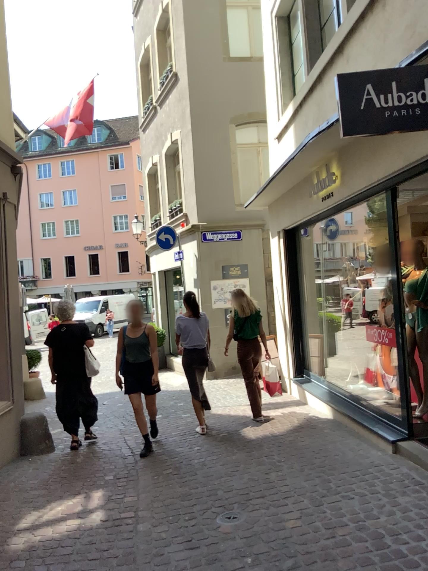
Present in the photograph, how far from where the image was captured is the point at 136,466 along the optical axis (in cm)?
458

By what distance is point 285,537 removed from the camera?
2.81m

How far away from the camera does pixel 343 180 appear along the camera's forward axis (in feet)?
15.2

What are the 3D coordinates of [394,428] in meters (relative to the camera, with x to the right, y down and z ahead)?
(1.62, 1.30, 4.28)

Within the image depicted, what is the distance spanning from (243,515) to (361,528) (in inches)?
30.7

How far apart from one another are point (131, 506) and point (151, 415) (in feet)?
4.51

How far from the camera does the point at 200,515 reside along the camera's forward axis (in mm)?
3266

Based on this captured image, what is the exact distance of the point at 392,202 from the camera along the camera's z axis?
4070mm

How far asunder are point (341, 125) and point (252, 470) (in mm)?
2839

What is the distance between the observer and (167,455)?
4805mm

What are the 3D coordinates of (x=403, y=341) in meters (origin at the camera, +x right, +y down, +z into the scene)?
(1.60, 0.49, 4.02)

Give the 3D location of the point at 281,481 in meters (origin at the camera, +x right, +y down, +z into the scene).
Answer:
(0.51, 1.54, 3.69)

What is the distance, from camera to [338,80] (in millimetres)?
2830

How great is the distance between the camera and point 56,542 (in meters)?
2.99

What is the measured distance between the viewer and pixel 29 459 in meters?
4.95

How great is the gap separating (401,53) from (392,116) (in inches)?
40.0
